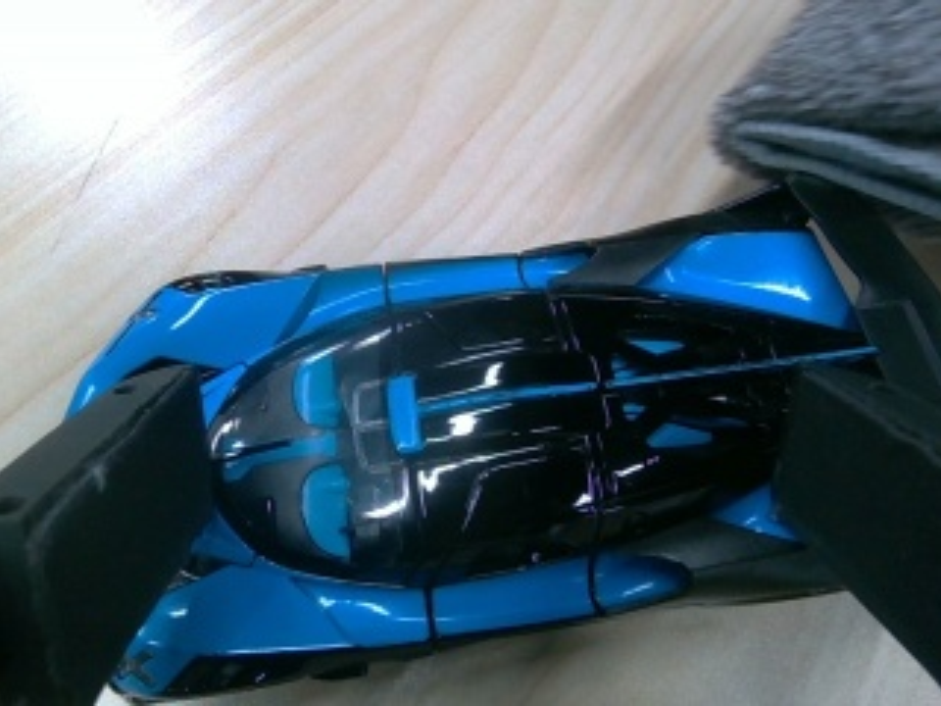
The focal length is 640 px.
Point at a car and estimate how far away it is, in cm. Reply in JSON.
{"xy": [495, 419], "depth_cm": 9.2}
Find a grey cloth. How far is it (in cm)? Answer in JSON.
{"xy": [895, 101], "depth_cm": 9.9}
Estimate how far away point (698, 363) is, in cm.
10.0
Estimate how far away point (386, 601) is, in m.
0.092
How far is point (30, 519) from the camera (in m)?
0.057
